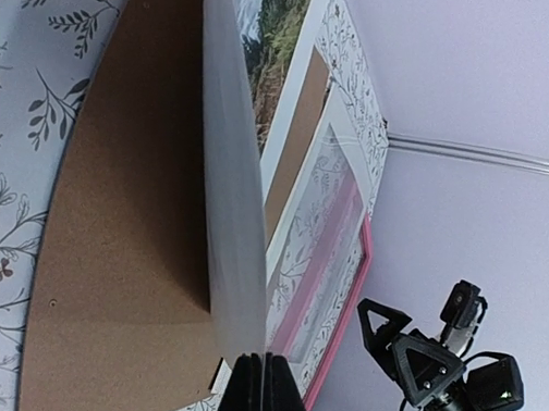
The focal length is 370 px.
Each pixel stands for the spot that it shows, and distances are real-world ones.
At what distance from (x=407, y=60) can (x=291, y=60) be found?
1.098ft

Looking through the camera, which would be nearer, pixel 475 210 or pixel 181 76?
pixel 181 76

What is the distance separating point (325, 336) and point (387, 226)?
329mm

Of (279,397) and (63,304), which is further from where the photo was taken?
(63,304)

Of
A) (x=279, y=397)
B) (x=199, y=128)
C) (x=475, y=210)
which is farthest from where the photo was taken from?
(x=475, y=210)

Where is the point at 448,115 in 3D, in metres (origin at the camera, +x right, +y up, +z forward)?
(0.378, 0.189, 0.728)

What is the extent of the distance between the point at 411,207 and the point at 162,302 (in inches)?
29.78

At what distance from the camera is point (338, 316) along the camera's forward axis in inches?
30.75

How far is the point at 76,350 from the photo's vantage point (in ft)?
0.640

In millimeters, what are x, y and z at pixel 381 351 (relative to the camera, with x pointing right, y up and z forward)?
(131, -179, 418)

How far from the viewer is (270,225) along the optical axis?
39.2 cm

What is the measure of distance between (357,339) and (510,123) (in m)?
0.589

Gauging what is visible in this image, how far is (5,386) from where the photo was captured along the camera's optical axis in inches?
6.02

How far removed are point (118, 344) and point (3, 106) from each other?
169 mm

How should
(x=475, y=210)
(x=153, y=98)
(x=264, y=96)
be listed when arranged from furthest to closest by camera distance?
(x=475, y=210), (x=264, y=96), (x=153, y=98)

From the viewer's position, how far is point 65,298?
18.4 centimetres

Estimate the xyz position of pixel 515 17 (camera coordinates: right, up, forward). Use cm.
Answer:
(34.8, 26.0, 40.5)

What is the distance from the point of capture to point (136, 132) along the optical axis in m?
0.209

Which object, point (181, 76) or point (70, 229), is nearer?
point (70, 229)

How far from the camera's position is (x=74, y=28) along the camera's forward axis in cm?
15.5

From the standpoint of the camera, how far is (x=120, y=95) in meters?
0.191

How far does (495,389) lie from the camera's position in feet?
1.113

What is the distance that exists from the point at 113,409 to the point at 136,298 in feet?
0.302
